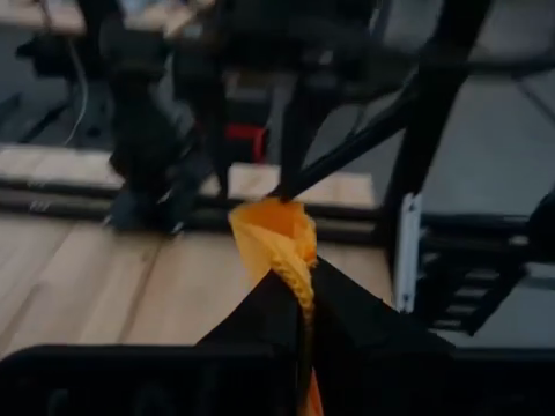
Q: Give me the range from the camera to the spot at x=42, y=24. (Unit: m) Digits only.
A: 1.675
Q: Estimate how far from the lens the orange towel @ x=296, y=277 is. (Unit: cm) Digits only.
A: 8.8
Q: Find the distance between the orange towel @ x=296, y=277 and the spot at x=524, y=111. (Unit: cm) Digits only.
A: 343.7
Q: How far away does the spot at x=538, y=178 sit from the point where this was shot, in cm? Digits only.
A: 217.2
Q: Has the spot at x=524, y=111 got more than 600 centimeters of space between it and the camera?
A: no
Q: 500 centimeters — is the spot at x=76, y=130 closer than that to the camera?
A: yes
